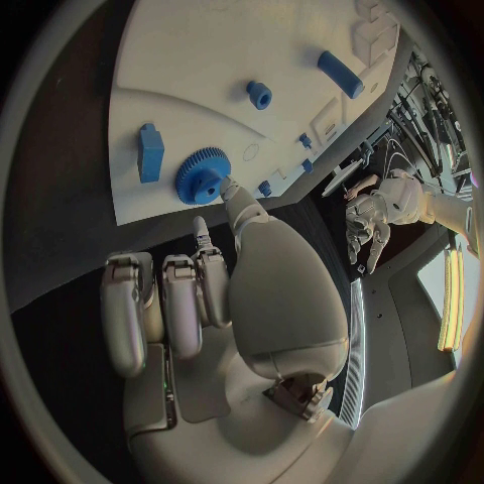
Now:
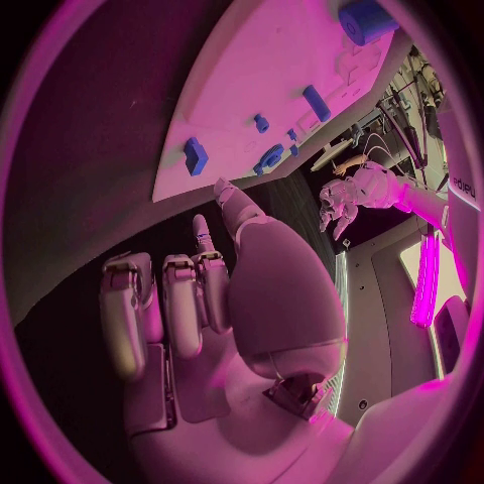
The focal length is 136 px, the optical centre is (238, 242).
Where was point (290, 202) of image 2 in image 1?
[302, 230]
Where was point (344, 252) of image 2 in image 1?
[359, 279]
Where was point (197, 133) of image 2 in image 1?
[154, 116]
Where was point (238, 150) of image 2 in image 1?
[233, 156]
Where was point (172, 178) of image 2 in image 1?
[136, 193]
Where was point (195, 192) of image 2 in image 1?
[181, 215]
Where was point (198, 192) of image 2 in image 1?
[186, 216]
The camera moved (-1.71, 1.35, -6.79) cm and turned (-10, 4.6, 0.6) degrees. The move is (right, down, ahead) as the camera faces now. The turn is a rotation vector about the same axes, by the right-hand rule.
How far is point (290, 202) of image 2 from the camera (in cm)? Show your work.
Same point in image 1: (302, 230)
Lens distortion: too large to triangulate
Depth ≈ 155.6 cm
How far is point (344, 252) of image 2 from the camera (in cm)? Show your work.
Same point in image 1: (359, 279)
Lens distortion: too large to triangulate
Depth ≈ 236.3 cm
